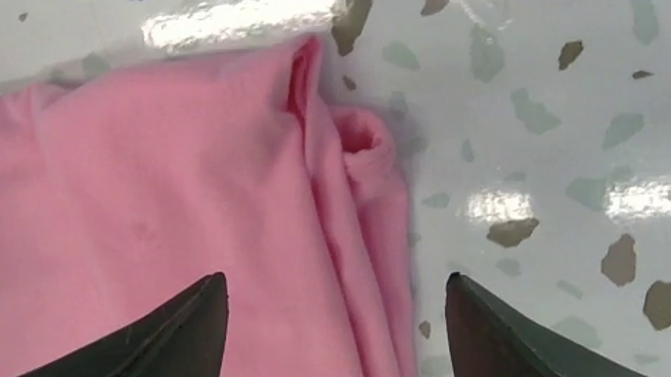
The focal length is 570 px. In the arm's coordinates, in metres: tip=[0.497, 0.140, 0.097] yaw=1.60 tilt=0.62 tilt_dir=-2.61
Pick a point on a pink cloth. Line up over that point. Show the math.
Pink cloth: at (87, 202)
Going straight down, the gripper lands at: (405, 196)
Error right in the image ≈ -0.131 m
Error up in the image ≈ -0.007 m
Image right, in the arm's axes = (cos(yaw), sin(yaw)) = (cos(1.60), sin(1.60)) = (-0.029, 1.000)
Image up, in the arm's axes = (-sin(yaw), cos(yaw)) = (-1.000, -0.029)
Move = error right × image right + error up × image up = -0.131 × (-0.029, 1.000) + (-0.007) × (-1.000, -0.029) = (0.011, -0.131) m
Goal = tip + move = (0.497, 0.140) + (0.011, -0.131) = (0.508, 0.009) m
Length of the move = √(0.011² + (-0.131)²) = 0.131 m
Lined up before moving (within 0.02 m)? 0.131 ≥ 0.02, so no
